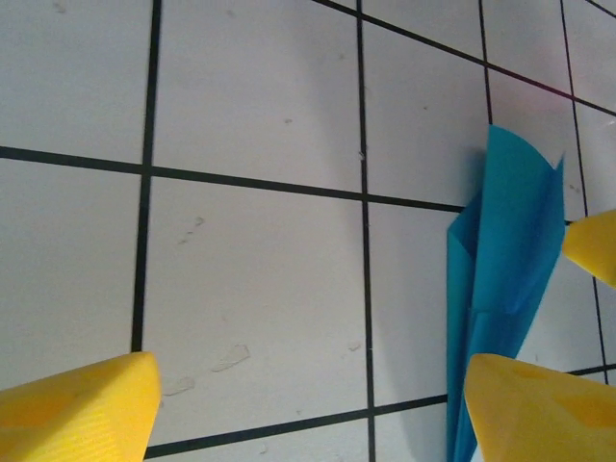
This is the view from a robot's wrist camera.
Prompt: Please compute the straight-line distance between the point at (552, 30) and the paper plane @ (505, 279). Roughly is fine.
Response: 21 centimetres

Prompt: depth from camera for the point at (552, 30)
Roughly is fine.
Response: 29 centimetres

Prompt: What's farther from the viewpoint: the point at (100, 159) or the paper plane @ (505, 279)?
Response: the paper plane @ (505, 279)

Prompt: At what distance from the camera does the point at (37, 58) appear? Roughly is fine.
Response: 13 centimetres

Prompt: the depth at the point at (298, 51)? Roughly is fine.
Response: 18 centimetres

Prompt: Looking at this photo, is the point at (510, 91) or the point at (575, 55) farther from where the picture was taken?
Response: the point at (575, 55)

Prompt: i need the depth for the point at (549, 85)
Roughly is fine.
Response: 28 centimetres

